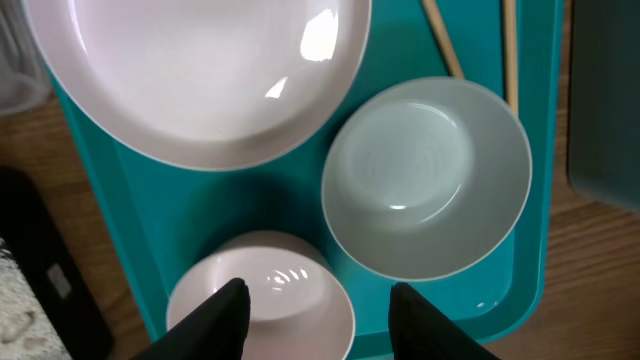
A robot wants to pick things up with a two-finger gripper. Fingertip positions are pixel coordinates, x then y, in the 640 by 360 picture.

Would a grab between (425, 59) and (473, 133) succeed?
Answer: No

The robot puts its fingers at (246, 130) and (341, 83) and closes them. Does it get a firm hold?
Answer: No

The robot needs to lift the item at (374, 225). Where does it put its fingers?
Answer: [[452, 134], [500, 92]]

